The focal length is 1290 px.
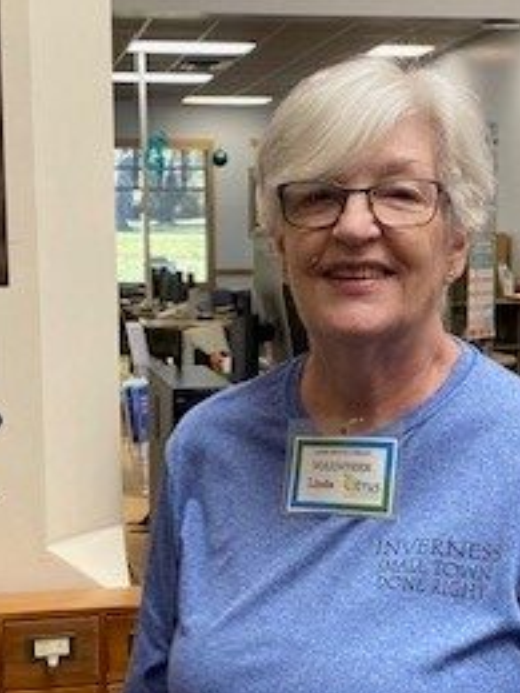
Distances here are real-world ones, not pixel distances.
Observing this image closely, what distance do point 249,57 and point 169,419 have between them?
32.6 ft

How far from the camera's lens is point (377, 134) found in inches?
41.7

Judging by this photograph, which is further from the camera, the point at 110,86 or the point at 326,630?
the point at 110,86

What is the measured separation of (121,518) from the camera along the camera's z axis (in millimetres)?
1925

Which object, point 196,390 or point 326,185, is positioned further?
point 196,390

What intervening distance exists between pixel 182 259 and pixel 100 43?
561 inches

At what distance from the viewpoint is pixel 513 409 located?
42.4 inches

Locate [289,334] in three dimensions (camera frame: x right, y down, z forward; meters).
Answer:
(0.06, -0.02, 2.62)

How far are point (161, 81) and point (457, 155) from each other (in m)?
13.1

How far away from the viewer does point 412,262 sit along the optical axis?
1078 millimetres

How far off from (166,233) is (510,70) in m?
5.58

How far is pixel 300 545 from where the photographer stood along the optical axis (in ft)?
3.58

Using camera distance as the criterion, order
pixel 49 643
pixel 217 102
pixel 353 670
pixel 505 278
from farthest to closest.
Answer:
pixel 217 102 → pixel 505 278 → pixel 49 643 → pixel 353 670

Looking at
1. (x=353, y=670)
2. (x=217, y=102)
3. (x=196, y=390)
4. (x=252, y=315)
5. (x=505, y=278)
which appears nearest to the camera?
(x=353, y=670)

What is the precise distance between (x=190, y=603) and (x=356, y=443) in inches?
8.2

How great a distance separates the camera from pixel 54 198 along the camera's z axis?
1.80 m

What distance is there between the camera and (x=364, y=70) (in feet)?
3.56

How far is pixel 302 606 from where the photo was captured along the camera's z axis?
1056mm

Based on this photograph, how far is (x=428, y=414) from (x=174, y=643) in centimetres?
31

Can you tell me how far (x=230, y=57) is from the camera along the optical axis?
39.1 feet

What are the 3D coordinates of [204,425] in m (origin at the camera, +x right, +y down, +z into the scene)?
(-0.05, 0.08, 1.23)

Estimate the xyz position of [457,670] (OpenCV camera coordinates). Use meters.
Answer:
(0.15, 0.25, 1.00)

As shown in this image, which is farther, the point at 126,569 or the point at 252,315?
the point at 252,315
